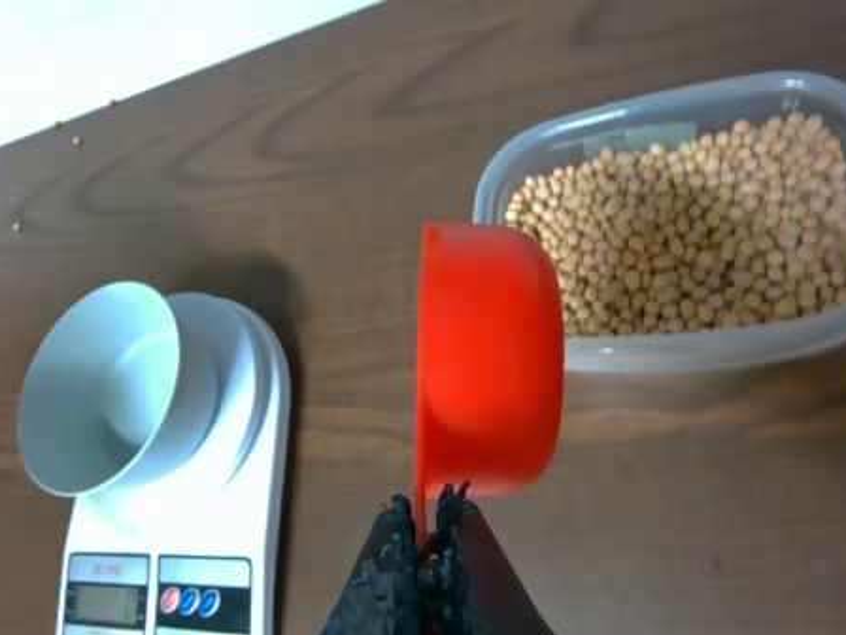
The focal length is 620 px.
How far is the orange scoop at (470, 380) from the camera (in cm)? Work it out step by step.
Actual size ≈ 2.3 cm
Endpoints: (418, 379), (562, 383)
Size in pixels = sqrt((562 - 418)^2 + (383 - 379)^2) = 144 px
Distance from the camera = focal length * actual size / size in pixels = 620 * 2.3 / 144 = 9.9 cm
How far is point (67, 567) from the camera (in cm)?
37.9
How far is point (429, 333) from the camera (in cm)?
9.6
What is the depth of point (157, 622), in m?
0.342
